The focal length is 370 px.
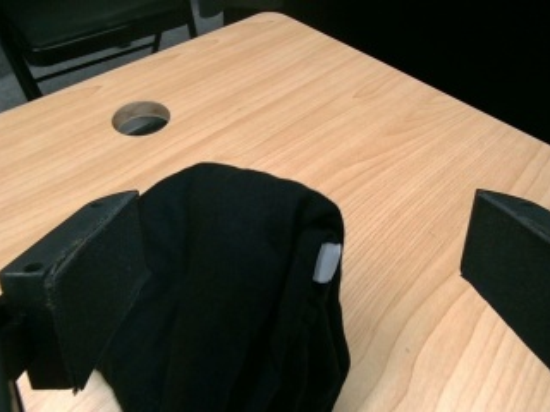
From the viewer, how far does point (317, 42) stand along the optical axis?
0.436 m

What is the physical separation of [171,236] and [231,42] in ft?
1.014

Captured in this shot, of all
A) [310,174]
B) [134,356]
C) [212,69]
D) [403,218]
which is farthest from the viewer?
[212,69]

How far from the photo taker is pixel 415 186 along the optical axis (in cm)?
29.4

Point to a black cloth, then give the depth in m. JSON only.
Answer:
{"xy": [229, 284], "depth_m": 0.132}

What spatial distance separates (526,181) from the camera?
11.96 inches

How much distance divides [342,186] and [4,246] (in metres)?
0.237

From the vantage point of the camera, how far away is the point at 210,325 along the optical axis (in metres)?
0.128

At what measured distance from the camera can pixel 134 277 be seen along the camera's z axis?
8.8cm

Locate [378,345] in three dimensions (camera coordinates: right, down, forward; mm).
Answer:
(59, 80, 211)

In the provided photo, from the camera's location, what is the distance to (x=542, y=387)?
0.661ft

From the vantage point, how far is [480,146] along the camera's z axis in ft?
1.077

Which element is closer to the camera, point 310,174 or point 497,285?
point 497,285

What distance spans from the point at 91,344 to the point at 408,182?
26.9 centimetres

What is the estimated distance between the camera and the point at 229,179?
0.163m

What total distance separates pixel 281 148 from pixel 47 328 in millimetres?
265

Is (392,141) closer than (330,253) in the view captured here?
No

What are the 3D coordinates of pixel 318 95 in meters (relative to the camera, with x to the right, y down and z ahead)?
(0.043, -0.109, 0.367)
